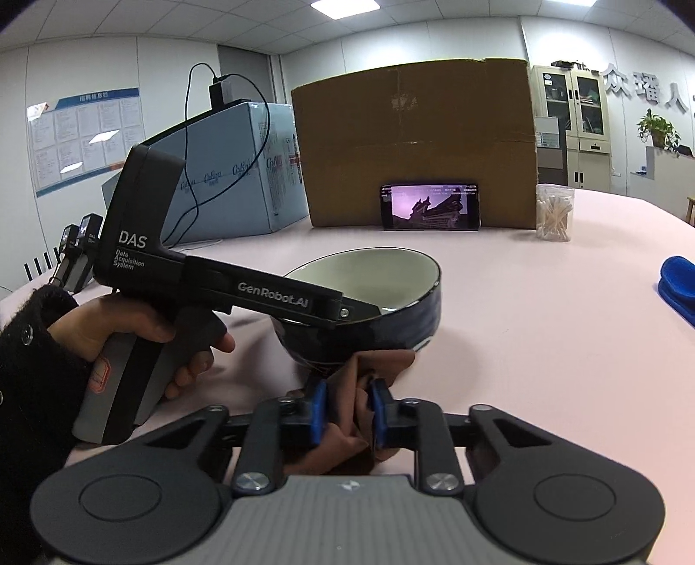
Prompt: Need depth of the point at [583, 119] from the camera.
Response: Roughly 2.427 m from the viewpoint.

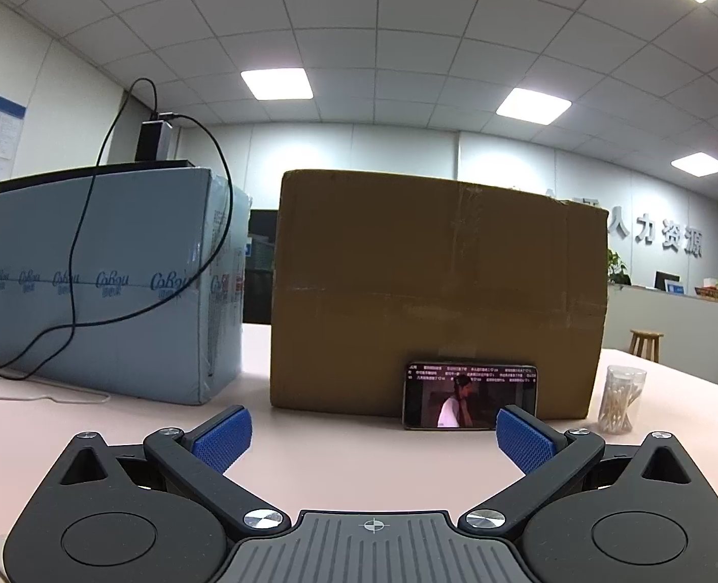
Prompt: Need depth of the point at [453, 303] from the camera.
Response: Roughly 0.435 m from the viewpoint.

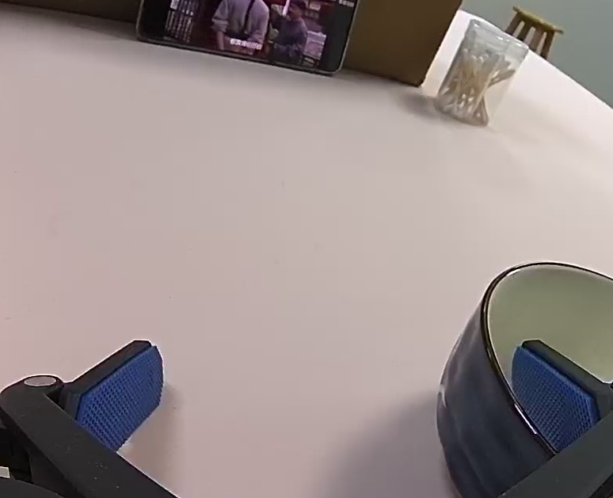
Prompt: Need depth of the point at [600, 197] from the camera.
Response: Roughly 0.464 m from the viewpoint.

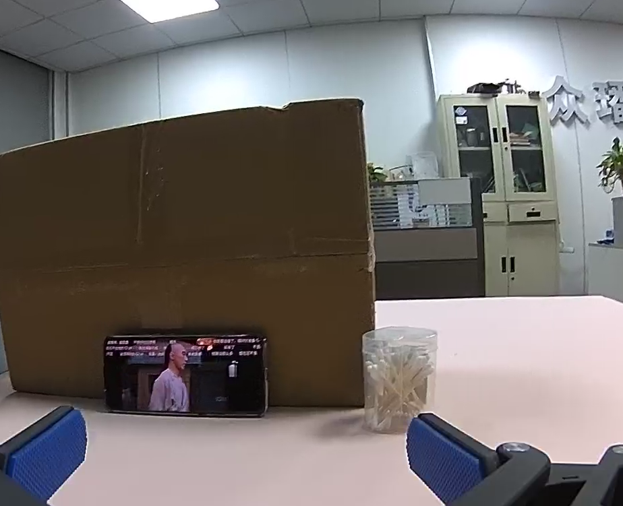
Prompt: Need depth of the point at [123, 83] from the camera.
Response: Roughly 4.487 m from the viewpoint.

